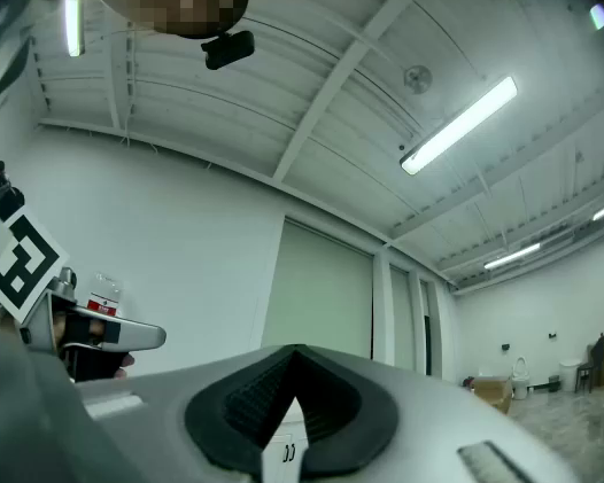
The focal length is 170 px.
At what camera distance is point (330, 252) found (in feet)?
7.024

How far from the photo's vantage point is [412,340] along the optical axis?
2.278m

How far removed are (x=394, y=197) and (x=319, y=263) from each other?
120.8cm

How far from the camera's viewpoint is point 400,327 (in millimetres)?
2238

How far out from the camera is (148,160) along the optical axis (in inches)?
52.31

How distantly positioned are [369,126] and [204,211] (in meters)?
1.623

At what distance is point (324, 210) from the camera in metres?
2.157

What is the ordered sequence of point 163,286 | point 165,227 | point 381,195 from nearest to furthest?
point 163,286
point 165,227
point 381,195

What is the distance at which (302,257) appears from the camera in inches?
74.92

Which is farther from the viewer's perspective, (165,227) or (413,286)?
(413,286)

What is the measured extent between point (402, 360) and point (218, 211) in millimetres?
3031

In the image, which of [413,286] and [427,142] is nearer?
[427,142]

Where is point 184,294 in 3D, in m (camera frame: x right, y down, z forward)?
(-0.857, 0.370, 1.073)

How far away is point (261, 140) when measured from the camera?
156.4 cm

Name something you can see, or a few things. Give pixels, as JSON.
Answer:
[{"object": "cabinet doors", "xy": [286, 454]}]

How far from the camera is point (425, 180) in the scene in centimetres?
168.8

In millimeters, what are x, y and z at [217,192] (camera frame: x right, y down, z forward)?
(-807, -491, 1564)

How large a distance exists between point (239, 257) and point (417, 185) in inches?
79.48
